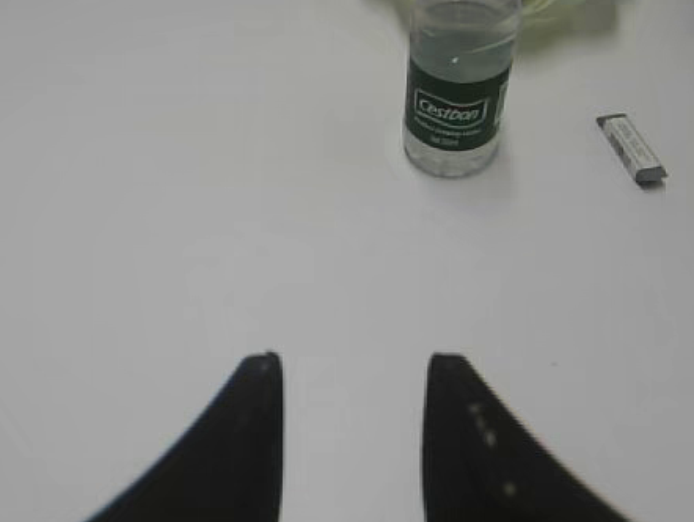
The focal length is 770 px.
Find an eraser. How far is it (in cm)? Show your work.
Location: (631, 147)
Opposite edges: (609, 115), (657, 187)
Size in pixels = sqrt((657 - 609)**2 + (187 - 115)**2) = 87 px
True size ~ 5.6 cm
Depth = focal length * true size / size in pixels = 770 * 5.6 / 87 = 49.6 cm
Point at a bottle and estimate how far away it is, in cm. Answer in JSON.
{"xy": [462, 43], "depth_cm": 40.2}
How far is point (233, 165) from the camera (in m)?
0.48
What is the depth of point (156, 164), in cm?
48.4
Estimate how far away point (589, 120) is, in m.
0.51
